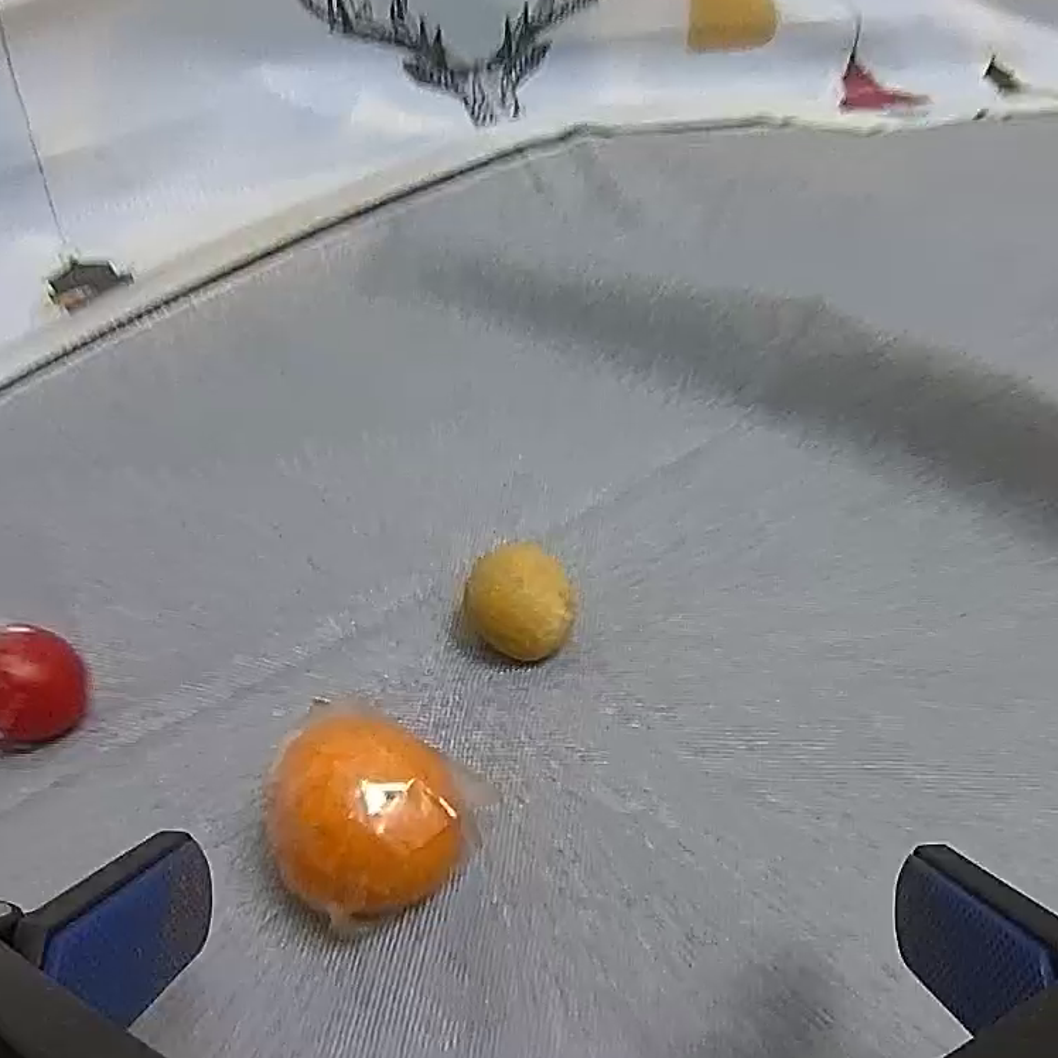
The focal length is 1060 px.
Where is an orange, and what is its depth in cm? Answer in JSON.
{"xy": [364, 809], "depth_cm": 17.8}
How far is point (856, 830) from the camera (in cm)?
19.4
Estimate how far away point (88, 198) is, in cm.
42.4
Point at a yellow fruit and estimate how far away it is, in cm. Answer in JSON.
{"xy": [521, 591], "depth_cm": 23.6}
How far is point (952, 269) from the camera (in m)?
0.370
